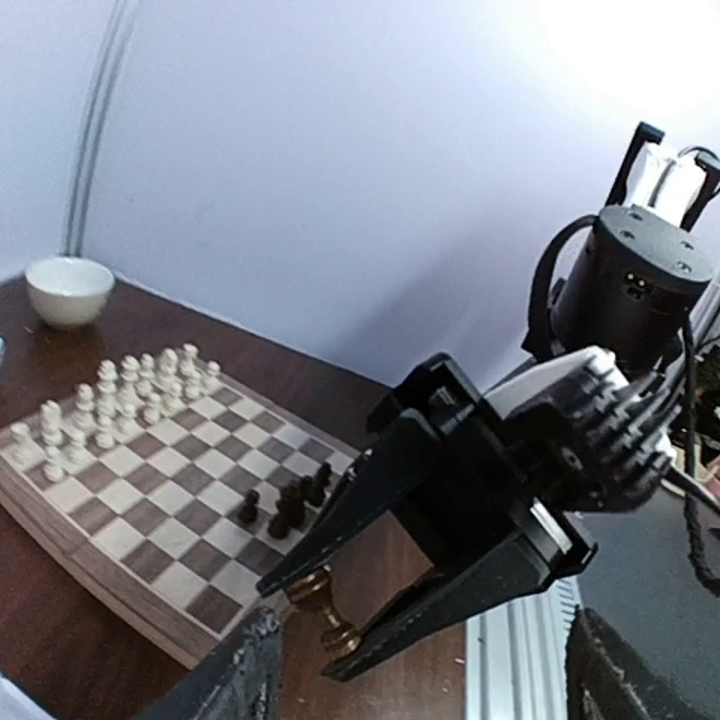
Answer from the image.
The z-distance from the camera to the board at (138, 521) is 329 millimetres.
Relative to the jaws, the side-to-side position of the board at (138, 521) is 216 millimetres to the left.
